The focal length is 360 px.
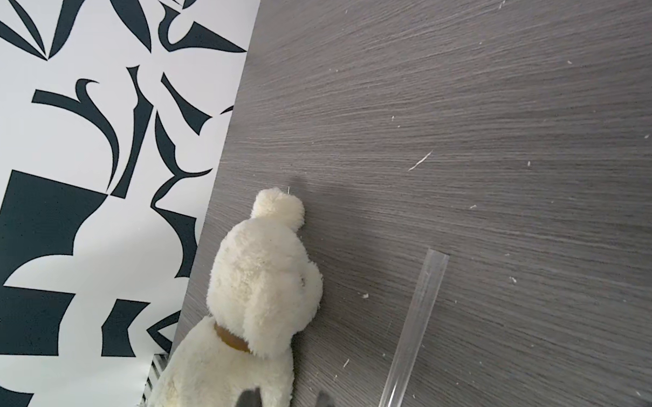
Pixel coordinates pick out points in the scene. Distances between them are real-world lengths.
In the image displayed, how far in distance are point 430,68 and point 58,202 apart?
1.856 feet

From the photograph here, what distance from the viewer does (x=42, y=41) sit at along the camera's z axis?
508mm

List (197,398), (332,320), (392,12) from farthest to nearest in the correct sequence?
(392,12) → (332,320) → (197,398)

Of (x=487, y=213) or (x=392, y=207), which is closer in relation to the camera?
(x=487, y=213)

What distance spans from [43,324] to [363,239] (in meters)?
0.55

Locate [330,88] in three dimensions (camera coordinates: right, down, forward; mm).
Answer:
(3, -129, 437)

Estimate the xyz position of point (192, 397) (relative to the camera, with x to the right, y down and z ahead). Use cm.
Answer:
(-11.5, 15.5, 30.2)

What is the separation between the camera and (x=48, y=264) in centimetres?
53.8

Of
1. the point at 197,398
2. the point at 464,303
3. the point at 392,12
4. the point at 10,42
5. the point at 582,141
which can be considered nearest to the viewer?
the point at 582,141

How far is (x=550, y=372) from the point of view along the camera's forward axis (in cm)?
21.1

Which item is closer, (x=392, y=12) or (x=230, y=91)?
(x=392, y=12)

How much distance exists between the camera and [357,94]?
39.6cm

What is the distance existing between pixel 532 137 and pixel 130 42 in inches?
23.92

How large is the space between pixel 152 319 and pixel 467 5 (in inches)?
26.00

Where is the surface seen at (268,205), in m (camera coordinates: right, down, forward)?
(-0.065, 0.002, 0.395)

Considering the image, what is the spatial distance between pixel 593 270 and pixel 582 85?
10.5 centimetres

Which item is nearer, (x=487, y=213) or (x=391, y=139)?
(x=487, y=213)

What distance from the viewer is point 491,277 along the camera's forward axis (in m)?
0.24

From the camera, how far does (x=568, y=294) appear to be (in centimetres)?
21.3

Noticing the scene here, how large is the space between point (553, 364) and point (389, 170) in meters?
0.18

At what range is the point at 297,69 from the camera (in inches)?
20.01

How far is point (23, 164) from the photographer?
1.661 ft

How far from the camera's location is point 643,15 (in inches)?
8.62
